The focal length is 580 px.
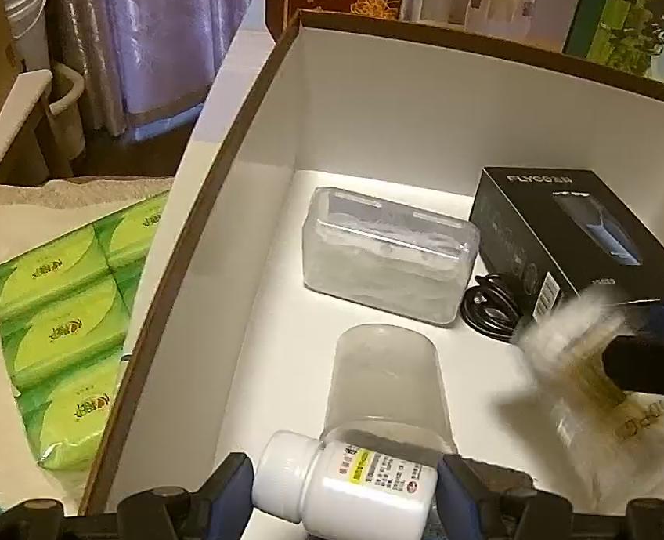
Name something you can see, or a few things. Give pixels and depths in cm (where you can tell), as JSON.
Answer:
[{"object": "open box", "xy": [255, 179]}, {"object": "tipped clear cup", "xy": [386, 375]}, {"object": "white pill bottle", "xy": [355, 498], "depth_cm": 13.5}]

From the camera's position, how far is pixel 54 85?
1.34 meters

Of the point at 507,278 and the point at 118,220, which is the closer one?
the point at 507,278

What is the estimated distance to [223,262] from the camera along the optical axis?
0.24 meters

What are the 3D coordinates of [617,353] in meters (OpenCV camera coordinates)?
(0.090, 0.025, 0.168)

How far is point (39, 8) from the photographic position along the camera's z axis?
1.10 m

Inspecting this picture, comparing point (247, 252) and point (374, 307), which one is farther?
point (374, 307)

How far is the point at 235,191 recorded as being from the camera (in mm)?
236

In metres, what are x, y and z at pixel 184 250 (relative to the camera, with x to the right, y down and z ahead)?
(-0.048, -0.007, 0.189)

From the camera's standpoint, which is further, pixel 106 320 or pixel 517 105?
pixel 106 320

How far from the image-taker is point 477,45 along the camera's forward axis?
29.2 centimetres

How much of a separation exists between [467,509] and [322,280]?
0.682ft

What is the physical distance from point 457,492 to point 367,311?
19.5 centimetres

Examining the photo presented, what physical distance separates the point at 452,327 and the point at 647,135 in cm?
16.5

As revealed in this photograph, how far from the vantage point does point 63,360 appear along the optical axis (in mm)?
478

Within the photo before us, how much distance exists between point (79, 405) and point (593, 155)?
0.43 metres

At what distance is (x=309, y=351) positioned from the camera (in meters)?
0.29

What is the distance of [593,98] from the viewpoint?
29.7 centimetres
